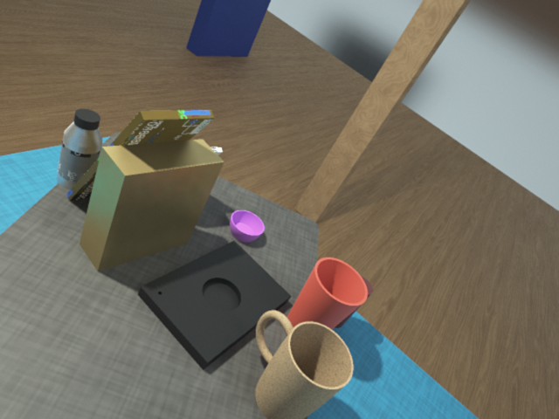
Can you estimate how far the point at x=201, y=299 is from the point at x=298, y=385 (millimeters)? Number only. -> 169
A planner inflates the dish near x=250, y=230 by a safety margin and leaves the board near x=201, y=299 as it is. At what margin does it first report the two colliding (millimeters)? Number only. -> 18
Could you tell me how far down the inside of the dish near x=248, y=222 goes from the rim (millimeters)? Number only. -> 21
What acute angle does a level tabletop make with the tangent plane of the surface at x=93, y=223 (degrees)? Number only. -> 90
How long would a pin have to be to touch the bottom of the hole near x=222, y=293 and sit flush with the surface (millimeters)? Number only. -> 10
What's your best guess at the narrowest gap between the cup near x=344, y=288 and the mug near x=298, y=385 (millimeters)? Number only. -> 37
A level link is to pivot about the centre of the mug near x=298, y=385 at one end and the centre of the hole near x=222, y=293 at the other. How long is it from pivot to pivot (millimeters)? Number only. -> 143
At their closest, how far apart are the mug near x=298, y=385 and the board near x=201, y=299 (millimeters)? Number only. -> 18
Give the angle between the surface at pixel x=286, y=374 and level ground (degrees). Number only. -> 88
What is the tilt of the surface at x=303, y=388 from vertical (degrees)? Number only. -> 1
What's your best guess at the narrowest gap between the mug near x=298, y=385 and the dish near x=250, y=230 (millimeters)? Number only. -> 174
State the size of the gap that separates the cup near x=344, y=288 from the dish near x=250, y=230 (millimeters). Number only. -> 127
